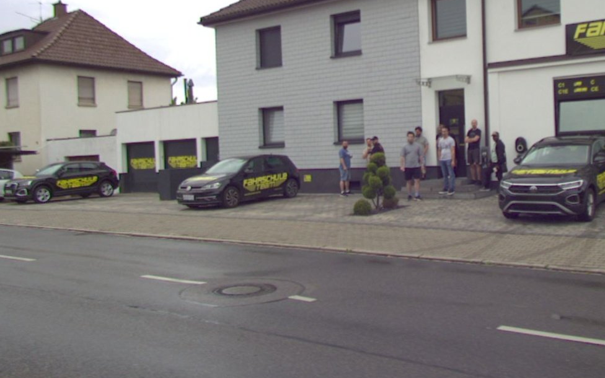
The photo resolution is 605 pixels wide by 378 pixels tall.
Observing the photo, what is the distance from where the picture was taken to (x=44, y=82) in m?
33.2

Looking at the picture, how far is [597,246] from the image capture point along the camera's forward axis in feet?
30.3

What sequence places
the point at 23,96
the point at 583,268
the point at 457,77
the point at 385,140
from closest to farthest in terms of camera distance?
the point at 583,268
the point at 457,77
the point at 385,140
the point at 23,96

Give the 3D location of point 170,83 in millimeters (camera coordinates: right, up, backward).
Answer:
(-7957, 6346, -39016)

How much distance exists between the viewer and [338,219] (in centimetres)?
1402

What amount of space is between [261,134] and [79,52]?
665 inches

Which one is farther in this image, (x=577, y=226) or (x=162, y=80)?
(x=162, y=80)

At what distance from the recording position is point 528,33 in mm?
16184

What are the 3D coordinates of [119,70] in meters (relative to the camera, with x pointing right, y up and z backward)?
(-10.12, 6.44, -35.81)

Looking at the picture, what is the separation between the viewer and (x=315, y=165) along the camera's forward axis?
2135 cm

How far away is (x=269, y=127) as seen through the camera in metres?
23.1

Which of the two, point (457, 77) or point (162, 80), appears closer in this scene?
point (457, 77)

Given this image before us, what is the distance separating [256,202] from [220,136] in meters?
5.38

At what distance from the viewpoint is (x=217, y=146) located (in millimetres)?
24544

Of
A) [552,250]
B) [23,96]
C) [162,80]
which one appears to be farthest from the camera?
[162,80]

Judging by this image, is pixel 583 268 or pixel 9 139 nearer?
pixel 583 268

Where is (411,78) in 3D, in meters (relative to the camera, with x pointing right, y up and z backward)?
(3.35, 3.30, -18.65)

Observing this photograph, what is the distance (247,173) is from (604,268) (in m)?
11.9

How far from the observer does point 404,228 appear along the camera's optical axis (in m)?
12.2

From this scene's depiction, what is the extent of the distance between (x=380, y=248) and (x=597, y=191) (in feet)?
15.0

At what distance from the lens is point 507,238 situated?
33.9ft

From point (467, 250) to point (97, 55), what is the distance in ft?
101

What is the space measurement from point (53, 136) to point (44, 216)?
1526cm
